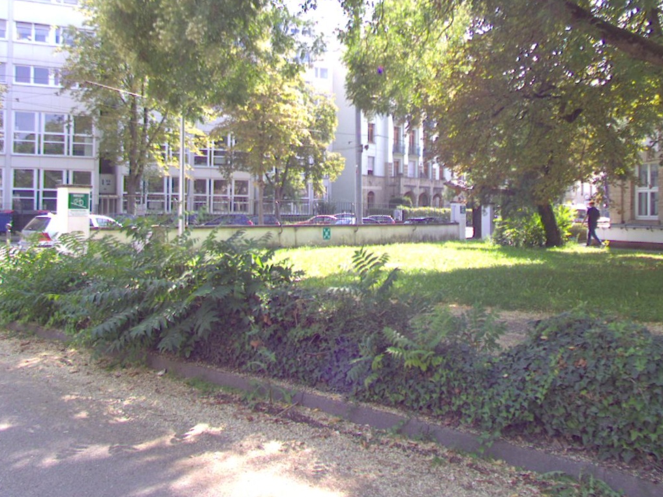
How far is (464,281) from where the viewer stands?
11.1 m

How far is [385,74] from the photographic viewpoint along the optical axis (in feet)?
41.3

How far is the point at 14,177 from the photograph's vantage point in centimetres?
4250

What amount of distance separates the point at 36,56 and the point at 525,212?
35401 millimetres

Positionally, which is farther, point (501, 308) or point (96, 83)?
point (96, 83)

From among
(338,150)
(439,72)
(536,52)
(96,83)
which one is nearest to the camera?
(536,52)

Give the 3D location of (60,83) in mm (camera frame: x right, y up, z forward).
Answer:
(-16436, 9693, 38743)

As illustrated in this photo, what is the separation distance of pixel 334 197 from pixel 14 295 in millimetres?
60603

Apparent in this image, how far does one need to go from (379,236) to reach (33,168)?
95.1 feet

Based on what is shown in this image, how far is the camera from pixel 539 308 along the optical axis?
8.18m

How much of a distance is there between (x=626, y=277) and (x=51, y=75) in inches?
1625

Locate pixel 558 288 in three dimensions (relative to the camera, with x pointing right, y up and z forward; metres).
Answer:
(3.46, -0.58, 10.00)

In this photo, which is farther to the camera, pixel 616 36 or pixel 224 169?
pixel 224 169

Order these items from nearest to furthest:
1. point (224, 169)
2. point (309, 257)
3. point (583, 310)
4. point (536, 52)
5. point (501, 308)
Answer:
point (583, 310), point (501, 308), point (536, 52), point (309, 257), point (224, 169)

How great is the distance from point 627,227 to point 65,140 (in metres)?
35.3

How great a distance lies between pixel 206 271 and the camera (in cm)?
528

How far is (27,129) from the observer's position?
1833 inches

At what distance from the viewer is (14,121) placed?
139 ft

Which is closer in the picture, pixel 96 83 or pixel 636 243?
pixel 636 243

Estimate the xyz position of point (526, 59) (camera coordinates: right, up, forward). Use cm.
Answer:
(384, 363, 1259)

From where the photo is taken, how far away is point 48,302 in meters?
6.99

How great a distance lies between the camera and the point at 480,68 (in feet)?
42.0

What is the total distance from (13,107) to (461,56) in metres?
37.3
